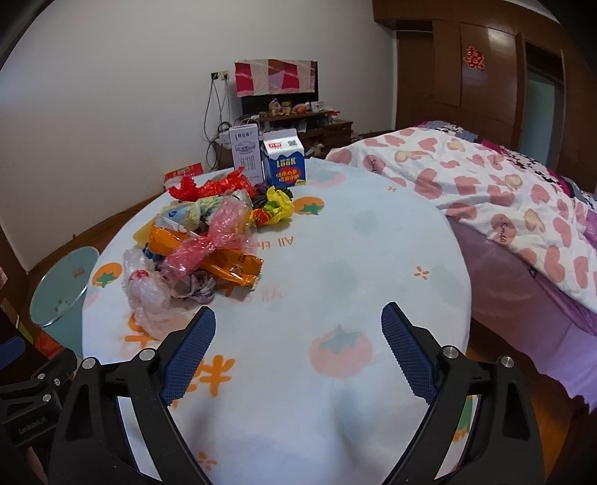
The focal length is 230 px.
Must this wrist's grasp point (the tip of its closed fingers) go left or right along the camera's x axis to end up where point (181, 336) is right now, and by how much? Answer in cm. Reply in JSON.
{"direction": "left", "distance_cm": 4.7}

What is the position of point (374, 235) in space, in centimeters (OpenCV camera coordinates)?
(10.8, -1.2, 30.4)

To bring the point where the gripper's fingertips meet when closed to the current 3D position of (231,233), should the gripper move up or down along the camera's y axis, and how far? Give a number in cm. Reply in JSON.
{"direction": "up", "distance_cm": 4.9}

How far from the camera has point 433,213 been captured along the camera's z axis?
0.335 meters

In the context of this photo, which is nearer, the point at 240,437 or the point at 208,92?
the point at 240,437

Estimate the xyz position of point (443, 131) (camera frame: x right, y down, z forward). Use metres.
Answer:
(1.085, -0.831, 1.275)

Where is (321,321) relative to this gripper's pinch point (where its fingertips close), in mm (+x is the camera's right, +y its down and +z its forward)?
(23, 35, 77)

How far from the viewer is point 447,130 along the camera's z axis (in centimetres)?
132.6

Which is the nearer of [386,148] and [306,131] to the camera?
[386,148]

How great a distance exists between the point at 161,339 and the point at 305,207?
28.7 cm

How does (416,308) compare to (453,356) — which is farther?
(416,308)

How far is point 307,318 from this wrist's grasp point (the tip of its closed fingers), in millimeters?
89

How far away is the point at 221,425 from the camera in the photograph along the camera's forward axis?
120mm

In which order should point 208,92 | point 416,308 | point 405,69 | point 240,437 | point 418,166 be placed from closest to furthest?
point 240,437
point 416,308
point 418,166
point 208,92
point 405,69

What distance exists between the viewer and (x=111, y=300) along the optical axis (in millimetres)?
224

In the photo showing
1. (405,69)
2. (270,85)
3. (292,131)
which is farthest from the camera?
(405,69)

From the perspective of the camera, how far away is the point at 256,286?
251 mm

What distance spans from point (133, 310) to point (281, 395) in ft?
0.633

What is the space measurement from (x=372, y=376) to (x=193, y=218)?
0.275 metres

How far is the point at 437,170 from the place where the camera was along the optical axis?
697 mm

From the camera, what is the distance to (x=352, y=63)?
7.771 ft

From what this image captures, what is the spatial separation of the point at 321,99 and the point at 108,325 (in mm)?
2975

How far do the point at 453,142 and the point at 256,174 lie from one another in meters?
1.056

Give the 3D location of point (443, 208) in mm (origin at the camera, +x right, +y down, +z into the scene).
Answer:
(495, -122, 647)

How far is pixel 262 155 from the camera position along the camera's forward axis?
435 mm

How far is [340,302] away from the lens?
0.223 meters

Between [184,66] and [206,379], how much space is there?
2.242 meters
